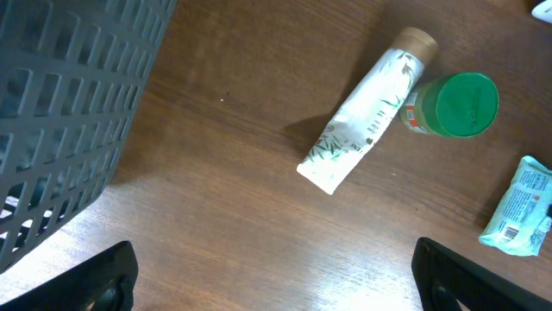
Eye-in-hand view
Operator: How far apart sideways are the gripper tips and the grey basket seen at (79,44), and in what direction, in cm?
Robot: Left 12.5 centimetres.
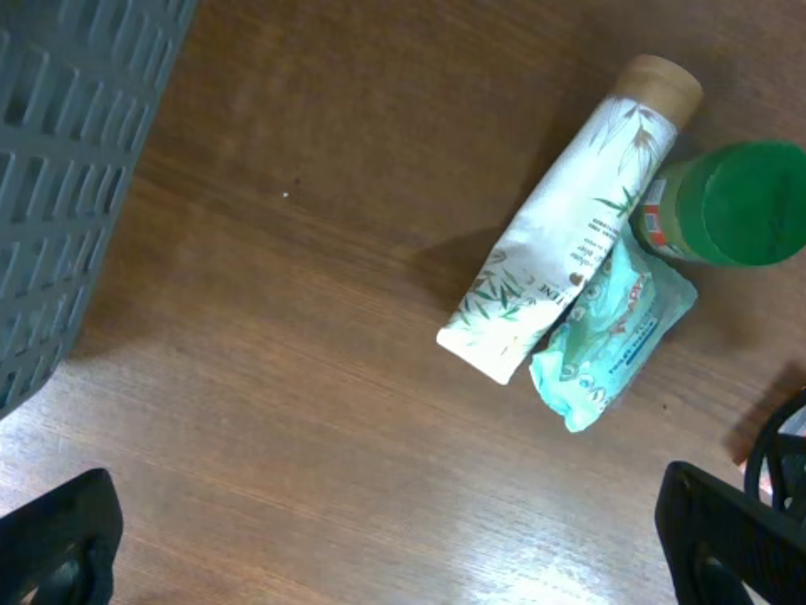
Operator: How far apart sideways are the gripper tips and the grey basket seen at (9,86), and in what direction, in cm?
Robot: Left 12.4 centimetres.
